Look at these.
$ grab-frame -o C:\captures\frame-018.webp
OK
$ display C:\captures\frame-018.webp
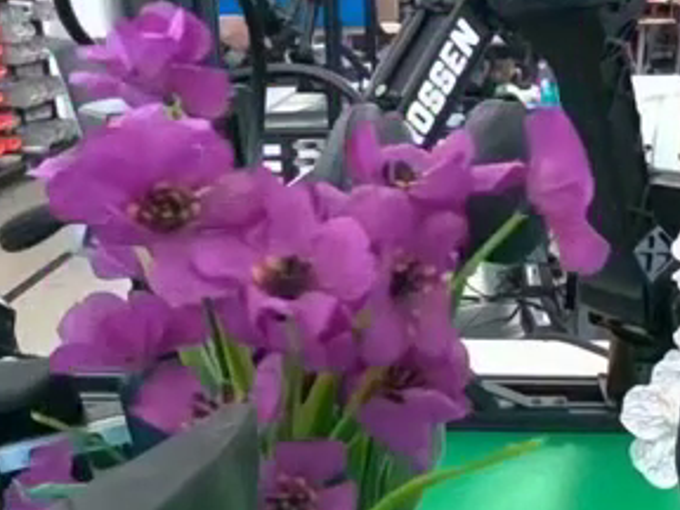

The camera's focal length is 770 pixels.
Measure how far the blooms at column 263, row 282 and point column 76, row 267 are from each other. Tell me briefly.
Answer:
Best guess: 3589 mm.
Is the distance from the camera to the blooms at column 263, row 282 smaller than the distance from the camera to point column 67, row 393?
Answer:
Yes.
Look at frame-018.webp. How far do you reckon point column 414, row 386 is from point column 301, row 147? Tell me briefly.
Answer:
~1950 mm
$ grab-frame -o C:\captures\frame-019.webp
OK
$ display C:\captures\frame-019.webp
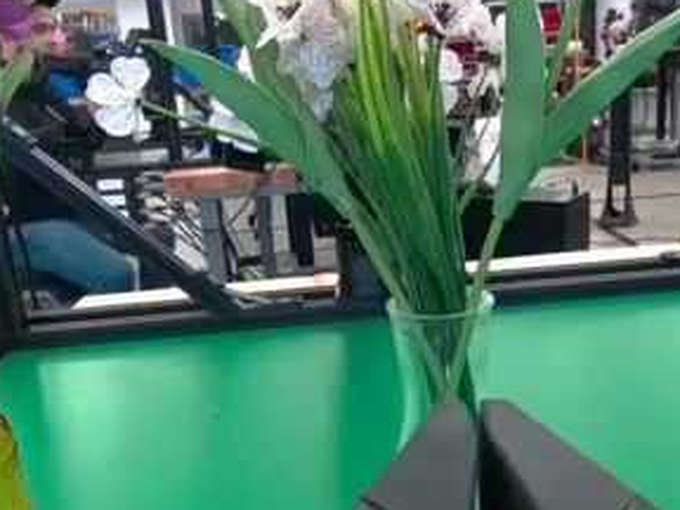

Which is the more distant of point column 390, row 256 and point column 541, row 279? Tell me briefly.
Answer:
Point column 541, row 279 is the more distant one.
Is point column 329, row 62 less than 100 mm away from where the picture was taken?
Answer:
No.
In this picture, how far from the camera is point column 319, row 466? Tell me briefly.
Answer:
480 mm, roughly.
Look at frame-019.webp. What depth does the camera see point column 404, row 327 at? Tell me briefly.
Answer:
310 mm or so.
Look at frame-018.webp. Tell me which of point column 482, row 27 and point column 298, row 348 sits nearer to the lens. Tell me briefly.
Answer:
It looks like point column 298, row 348 is nearer.
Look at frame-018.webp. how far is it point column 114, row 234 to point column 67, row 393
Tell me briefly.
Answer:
Roughly 136 mm.
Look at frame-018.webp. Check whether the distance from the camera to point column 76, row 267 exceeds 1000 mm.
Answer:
Yes.
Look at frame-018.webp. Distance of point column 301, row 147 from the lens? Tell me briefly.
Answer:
Approximately 2093 mm.
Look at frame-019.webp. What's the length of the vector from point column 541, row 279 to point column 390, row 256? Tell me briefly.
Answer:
Just about 509 mm.
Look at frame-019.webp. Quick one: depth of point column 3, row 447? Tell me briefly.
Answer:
356 mm.
